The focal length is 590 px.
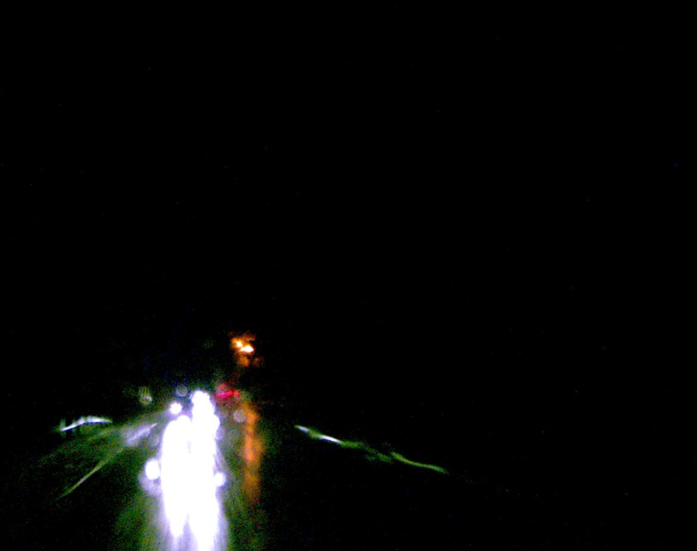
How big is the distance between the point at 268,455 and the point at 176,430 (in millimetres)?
10999

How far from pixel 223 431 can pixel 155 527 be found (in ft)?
58.7

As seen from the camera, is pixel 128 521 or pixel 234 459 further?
pixel 234 459

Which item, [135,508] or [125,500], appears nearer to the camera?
[135,508]

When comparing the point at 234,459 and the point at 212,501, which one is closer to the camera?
the point at 212,501

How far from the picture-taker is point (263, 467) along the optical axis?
12773mm

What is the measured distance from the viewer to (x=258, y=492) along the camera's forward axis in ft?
31.3

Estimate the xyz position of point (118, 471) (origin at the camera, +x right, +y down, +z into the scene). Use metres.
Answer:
(-4.92, 4.19, 11.81)

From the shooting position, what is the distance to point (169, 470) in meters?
12.2

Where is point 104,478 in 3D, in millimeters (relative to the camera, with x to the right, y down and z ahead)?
(-4807, 4002, 10815)

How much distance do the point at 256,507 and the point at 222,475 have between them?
131 inches

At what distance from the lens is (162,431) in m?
24.5

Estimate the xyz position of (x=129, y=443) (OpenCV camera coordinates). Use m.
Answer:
(-6.96, 5.30, 17.89)

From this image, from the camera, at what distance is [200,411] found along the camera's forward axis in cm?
3557

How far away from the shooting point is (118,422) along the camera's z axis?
31.0m

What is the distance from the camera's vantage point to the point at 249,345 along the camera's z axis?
6769 centimetres

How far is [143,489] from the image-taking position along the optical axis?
9.57 m

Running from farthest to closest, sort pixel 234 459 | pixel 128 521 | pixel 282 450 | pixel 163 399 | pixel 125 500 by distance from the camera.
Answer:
pixel 163 399, pixel 282 450, pixel 234 459, pixel 125 500, pixel 128 521

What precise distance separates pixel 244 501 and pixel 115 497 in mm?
2254

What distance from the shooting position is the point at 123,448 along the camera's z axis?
53.5 feet

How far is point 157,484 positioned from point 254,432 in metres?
13.5

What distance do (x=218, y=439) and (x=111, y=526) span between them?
14296 millimetres

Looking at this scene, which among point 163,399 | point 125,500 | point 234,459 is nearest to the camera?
point 125,500
